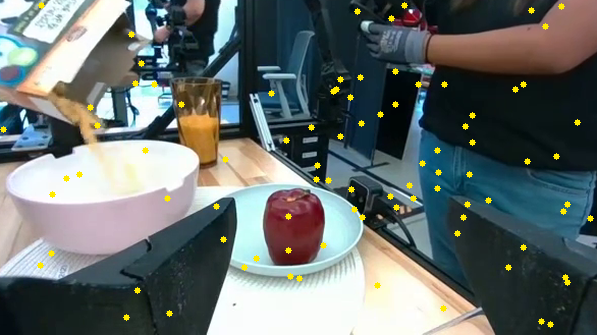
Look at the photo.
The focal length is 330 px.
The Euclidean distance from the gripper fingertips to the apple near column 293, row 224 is 22.3 cm.
